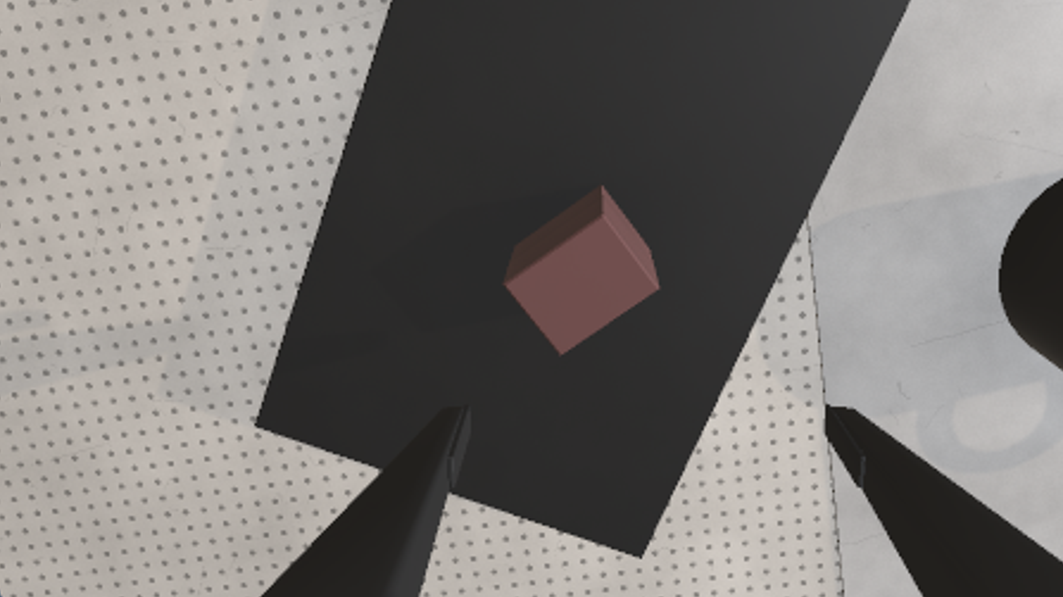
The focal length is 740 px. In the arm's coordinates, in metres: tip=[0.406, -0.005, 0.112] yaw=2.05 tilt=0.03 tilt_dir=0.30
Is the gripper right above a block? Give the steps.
Block: pixel (581, 269)
Going straight down, the gripper lands at: (626, 270)
Offset right in the picture ≈ -0.015 m
Offset up in the picture ≈ 0.013 m
Picture right, in the arm's axes = (cos(yaw), sin(yaw)) = (cos(2.05), sin(2.05)) = (-0.461, 0.887)
Picture up, in the arm's axes = (-sin(yaw), cos(yaw)) = (-0.887, -0.461)
Move = offset right * picture right + offset up * picture up = -0.015 * (-0.461, 0.887) + 0.013 * (-0.887, -0.461) = (-0.005, -0.019) m
Goal = tip + move = (0.406, -0.005) + (-0.005, -0.019) = (0.401, -0.024) m
Length of the move = sqrt((-0.005)^2 + (-0.019)^2) = 0.01965 m
Lined up (within 0.02 m)? 0.01965 < 0.02, so yes
